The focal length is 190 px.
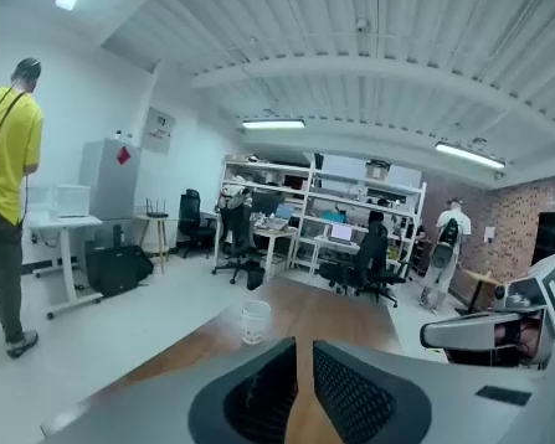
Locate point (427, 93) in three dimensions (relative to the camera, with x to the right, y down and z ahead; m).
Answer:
(1.882, -1.778, 1.774)

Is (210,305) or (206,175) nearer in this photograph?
(210,305)

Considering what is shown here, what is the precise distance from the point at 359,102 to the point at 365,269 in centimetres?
257.1

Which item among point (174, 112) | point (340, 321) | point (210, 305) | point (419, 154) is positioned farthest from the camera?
point (419, 154)

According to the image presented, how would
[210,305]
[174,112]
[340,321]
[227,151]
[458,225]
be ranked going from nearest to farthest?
[340,321] < [210,305] < [458,225] < [174,112] < [227,151]

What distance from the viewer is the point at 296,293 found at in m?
0.801

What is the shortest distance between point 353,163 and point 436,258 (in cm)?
452.3

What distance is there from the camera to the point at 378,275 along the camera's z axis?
231.5cm

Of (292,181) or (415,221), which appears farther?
(292,181)

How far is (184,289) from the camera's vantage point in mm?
2024

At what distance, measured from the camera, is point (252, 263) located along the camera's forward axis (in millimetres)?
3209

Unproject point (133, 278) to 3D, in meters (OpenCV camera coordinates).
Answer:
(-1.542, 0.552, 1.728)

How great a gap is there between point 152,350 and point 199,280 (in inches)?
50.26

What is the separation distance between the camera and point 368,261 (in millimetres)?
1973

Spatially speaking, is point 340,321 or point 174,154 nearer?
point 340,321

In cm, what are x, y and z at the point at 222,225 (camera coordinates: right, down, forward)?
(-75.7, 3.7, 260.1)

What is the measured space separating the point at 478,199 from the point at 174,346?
557.7cm

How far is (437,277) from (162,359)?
3527 mm

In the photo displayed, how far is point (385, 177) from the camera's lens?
116.97 inches

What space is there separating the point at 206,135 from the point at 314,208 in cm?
260.2

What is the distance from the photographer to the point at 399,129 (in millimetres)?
2939

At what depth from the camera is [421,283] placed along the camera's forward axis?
364.9 centimetres

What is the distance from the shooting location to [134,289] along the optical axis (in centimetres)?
174.5
